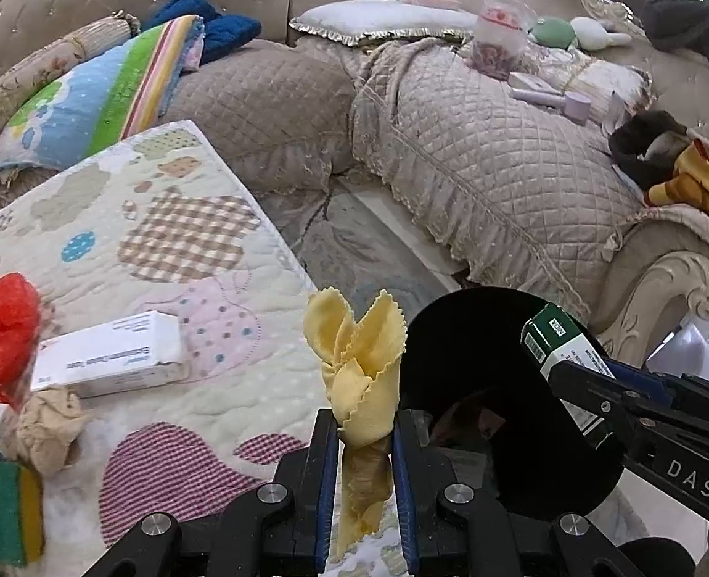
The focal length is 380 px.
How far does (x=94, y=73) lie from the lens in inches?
26.74

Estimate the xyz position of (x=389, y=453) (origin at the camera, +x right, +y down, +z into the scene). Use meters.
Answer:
(0.011, 0.052, 0.112)

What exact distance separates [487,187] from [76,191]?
2.385ft

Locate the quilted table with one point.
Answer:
[196,273]

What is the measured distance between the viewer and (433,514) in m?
0.072

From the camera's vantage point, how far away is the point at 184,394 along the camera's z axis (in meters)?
0.215

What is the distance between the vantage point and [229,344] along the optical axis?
24.0 cm

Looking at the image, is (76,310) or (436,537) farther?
(76,310)

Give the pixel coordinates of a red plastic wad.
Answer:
(7, 330)

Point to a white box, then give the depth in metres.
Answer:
(112, 353), 0.207 metres

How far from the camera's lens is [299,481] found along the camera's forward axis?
0.278 ft

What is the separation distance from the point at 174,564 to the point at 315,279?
88.1 centimetres

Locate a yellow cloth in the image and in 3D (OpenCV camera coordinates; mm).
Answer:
[359, 360], at (2, 23, 119)

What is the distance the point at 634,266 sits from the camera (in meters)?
0.528

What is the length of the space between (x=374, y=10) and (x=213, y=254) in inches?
51.85

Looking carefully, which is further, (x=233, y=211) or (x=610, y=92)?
(x=610, y=92)

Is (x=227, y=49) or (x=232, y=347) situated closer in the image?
(x=232, y=347)

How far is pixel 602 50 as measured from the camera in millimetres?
847

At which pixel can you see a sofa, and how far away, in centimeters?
(491, 163), 72.0 centimeters

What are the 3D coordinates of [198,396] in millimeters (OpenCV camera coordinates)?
(-97, 64, 214)

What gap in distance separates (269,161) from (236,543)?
1.087m

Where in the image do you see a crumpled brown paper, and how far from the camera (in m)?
(47, 429), 0.145 m

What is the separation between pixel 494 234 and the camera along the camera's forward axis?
0.766m
